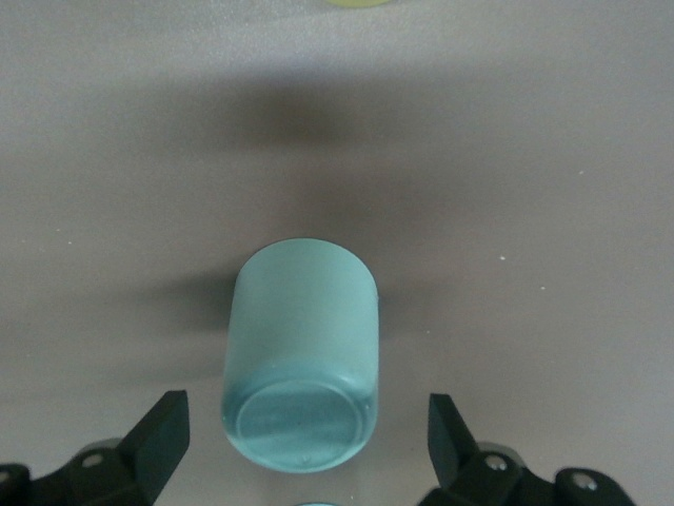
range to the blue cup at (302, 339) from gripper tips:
1.4 in
